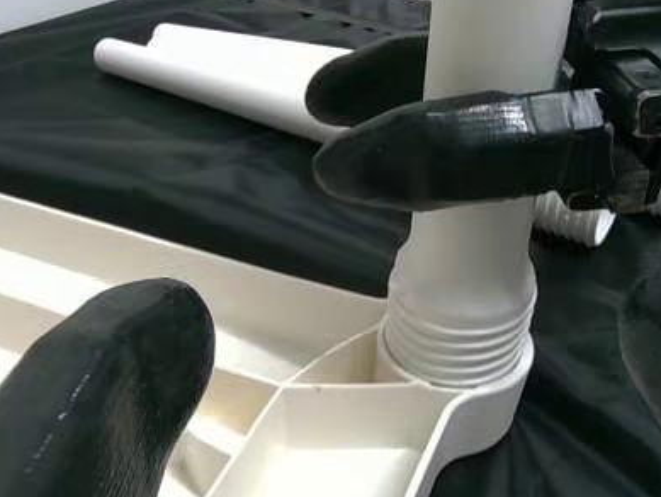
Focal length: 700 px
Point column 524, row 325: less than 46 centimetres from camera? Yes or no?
yes
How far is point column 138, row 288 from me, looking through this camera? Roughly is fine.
approx. 9 centimetres
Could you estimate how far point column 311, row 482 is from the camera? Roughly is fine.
approx. 22 centimetres
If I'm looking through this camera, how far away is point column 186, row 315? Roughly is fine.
approx. 9 centimetres
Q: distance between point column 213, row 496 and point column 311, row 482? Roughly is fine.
approx. 3 centimetres
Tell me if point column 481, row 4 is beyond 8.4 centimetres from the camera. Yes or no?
yes
